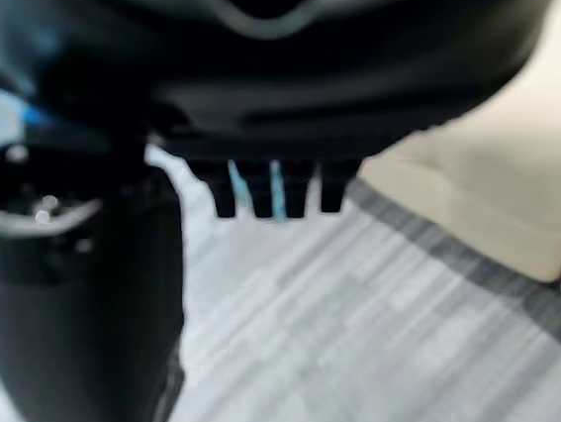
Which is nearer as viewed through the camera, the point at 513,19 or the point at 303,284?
the point at 513,19

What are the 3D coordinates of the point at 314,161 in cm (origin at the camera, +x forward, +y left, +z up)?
(9.5, -1.1, 1.6)

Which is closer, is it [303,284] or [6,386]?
[6,386]

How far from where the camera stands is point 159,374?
2.87 inches

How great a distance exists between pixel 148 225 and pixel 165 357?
0.113 feet

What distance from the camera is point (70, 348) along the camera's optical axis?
57 millimetres

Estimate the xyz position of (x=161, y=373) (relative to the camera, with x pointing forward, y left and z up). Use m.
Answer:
(0.074, 0.029, -0.040)

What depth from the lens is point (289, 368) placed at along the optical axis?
0.62 meters

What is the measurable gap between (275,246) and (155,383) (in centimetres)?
74.1

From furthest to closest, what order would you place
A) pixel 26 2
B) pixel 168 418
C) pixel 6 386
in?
pixel 168 418 → pixel 6 386 → pixel 26 2

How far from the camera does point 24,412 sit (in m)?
0.06

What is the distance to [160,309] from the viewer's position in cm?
6.9

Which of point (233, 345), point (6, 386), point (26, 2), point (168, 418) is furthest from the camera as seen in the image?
point (233, 345)

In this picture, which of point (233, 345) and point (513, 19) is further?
point (233, 345)

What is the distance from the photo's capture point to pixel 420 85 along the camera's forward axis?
0.168ft

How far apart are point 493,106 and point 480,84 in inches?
12.14

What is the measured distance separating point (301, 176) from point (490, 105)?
296 mm

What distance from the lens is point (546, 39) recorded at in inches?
10.72

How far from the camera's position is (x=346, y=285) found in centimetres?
66.1

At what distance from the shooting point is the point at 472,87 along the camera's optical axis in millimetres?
53

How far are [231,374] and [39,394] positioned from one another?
27.27 inches

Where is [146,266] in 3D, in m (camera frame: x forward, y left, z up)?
(0.063, 0.028, -0.012)

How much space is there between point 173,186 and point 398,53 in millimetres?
54
